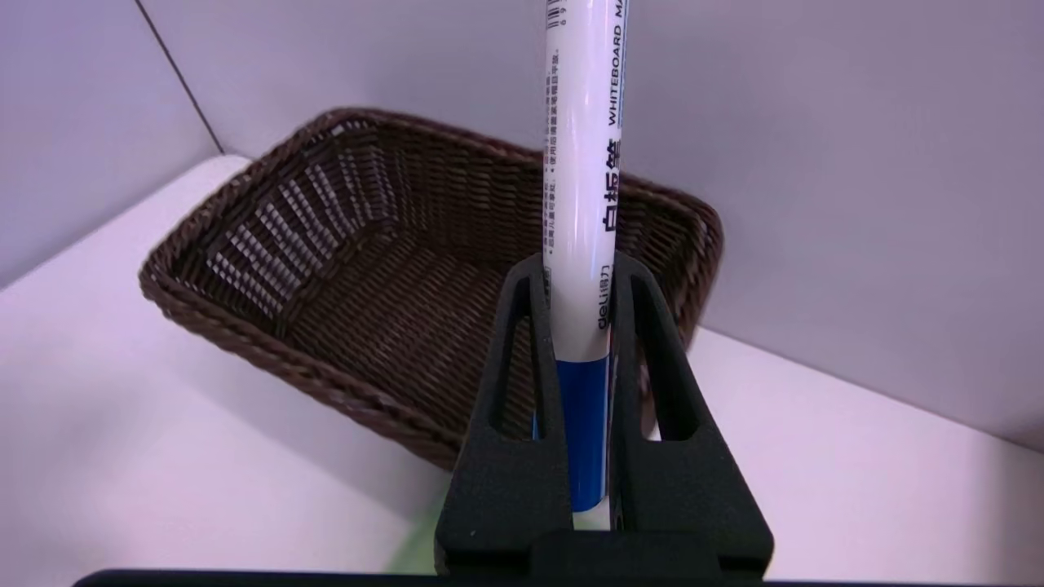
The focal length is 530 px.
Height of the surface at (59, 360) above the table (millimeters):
0
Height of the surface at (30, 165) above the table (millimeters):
75
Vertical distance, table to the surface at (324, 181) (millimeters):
80
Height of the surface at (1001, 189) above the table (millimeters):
162
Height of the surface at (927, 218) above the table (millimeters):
139
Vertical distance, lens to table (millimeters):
307
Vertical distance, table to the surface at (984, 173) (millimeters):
168
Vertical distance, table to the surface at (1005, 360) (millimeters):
67
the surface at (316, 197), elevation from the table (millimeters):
73
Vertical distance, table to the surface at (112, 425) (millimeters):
0
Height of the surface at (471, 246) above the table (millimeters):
34
